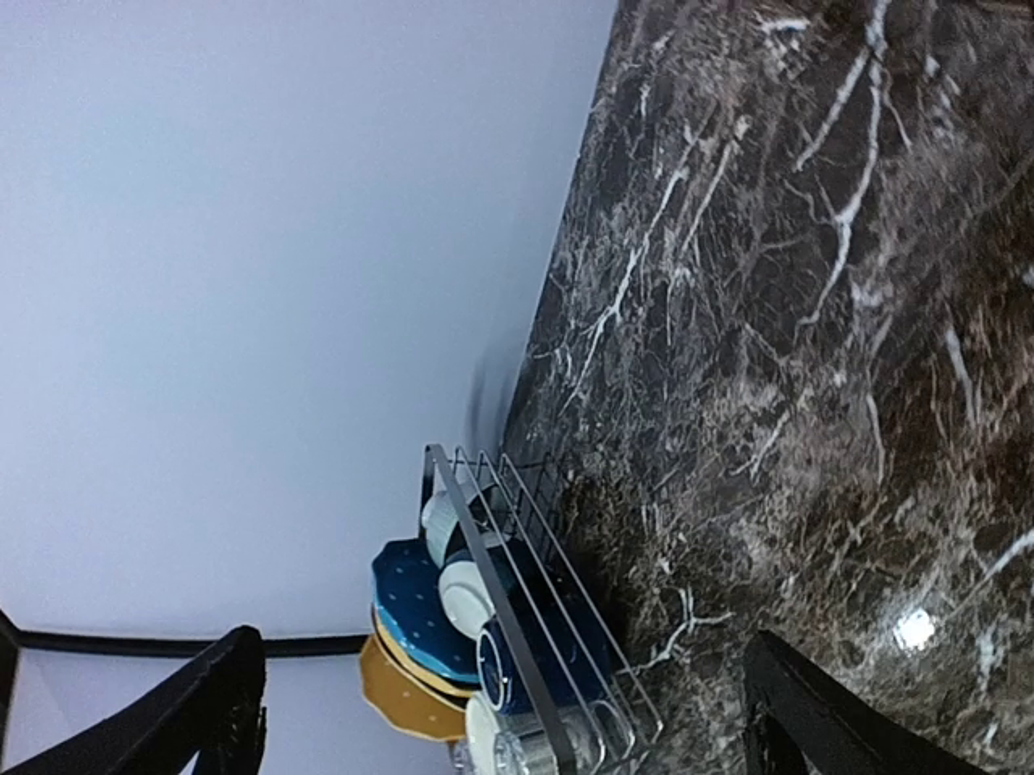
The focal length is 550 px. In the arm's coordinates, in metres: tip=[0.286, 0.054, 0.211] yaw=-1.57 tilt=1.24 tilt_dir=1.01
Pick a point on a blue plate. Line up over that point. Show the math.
Blue plate: at (411, 614)
Going straight down, the gripper lands at: (967, 524)
Gap right in the picture ≈ -0.413 m
Gap up in the picture ≈ -0.129 m
Picture right, in the arm's axes = (cos(yaw), sin(yaw)) = (cos(-1.57), sin(-1.57)) = (0.001, -1.000)
Picture up, in the arm's axes = (-sin(yaw), cos(yaw)) = (1.000, 0.001)
Move = gap right × picture right + gap up × picture up = -0.413 × (0.001, -1.000) + (-0.129) × (1.000, 0.001) = (-0.129, 0.413) m
Goal = tip + move = (0.286, 0.054) + (-0.129, 0.413) = (0.157, 0.467) m
Distance to move = √((-0.129)² + 0.413²) = 0.433 m
Lined up before the move (within 0.02 m)? 0.433 ≥ 0.02, so no
